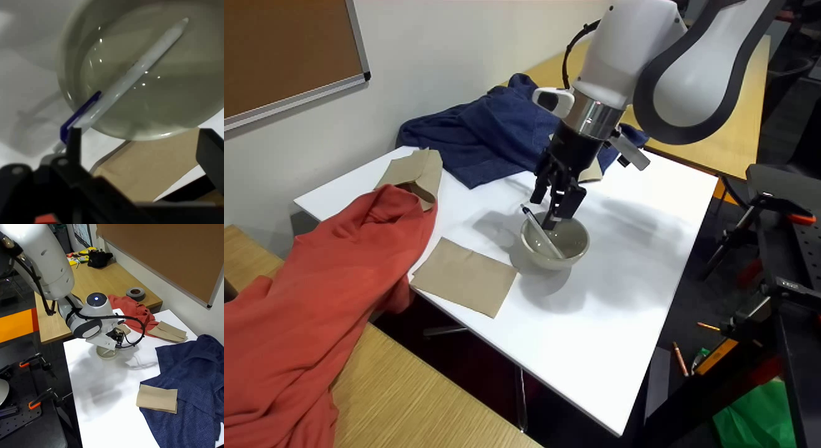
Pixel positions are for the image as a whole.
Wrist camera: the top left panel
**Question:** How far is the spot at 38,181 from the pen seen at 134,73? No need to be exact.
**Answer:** Somewhere around 13 centimeters.

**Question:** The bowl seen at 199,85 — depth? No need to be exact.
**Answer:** Maybe 22 centimeters.

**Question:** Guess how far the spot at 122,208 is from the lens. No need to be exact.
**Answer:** 9 centimeters or so.

